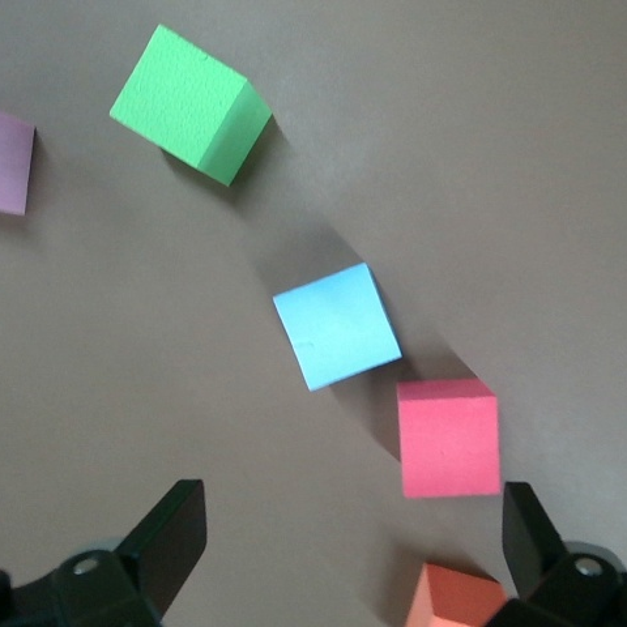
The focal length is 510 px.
Input: If the image is turned a quarter turn clockwise, does the blue block at <336, 323> end up lower or higher than the orange block at <450, 600>?
Output: higher
Input: If the wrist camera were remounted upside down, on which side of the pink cube at <447, 417> would the gripper show up in its photos, left or right?
Output: right
Input: Starting a slow upward pan at the bottom of the picture, which would a viewer see before the other: the orange block at <450, 600> or the pink cube at <447, 417>?
Output: the orange block
Input: Taking horizontal pixel position as a number rising toward the right, does the pink cube at <447, 417> score higher than the green block at <182, 98>?
Output: yes
Input: Turn the picture a quarter turn clockwise: would the orange block at <450, 600> be below or above the green block at <182, 98>?
Output: below
